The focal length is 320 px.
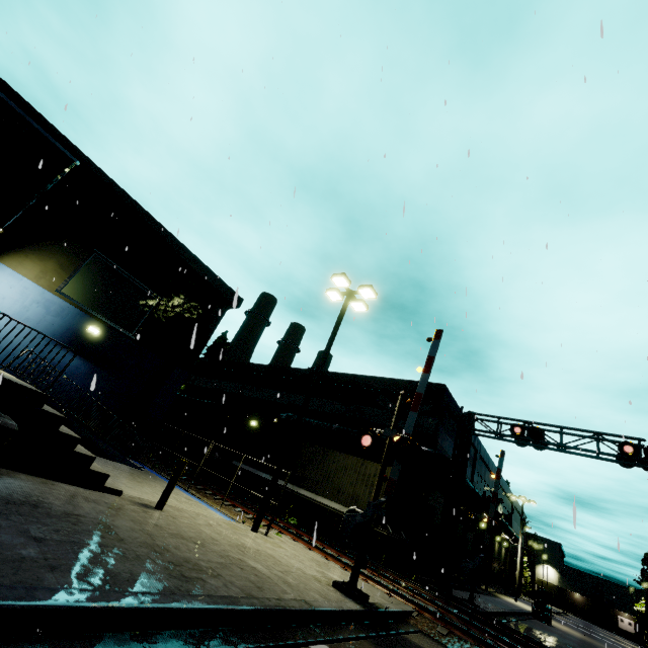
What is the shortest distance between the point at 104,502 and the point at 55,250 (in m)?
13.0

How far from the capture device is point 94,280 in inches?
623

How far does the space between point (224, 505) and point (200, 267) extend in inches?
494

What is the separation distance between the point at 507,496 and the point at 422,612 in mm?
38955

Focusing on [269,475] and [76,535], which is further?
[269,475]

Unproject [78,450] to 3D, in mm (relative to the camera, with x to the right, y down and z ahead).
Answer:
(-5435, 2790, 7172)

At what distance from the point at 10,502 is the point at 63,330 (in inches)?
500

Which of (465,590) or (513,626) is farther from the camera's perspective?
(465,590)

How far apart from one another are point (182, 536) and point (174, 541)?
1.98 ft

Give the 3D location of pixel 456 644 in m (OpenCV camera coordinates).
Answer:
(3.21, 7.78, 7.87)

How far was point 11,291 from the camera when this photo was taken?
13.4 m

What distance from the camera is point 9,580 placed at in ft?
9.73

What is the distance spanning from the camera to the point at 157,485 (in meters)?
12.0

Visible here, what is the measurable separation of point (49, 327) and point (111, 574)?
14547 mm

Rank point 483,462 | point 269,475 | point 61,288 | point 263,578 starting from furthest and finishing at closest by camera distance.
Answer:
point 483,462, point 269,475, point 61,288, point 263,578

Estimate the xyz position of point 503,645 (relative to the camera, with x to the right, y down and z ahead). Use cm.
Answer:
(511, 914, 921)

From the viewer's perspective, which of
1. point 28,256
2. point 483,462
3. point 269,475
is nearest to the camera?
point 28,256

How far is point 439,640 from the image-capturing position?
25.7ft

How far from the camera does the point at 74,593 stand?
3137 mm

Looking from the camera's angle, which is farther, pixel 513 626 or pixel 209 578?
pixel 513 626

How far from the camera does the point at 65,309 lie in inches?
583

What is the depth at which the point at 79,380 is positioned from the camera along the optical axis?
599 inches

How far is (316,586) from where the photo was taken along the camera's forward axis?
7.12 meters
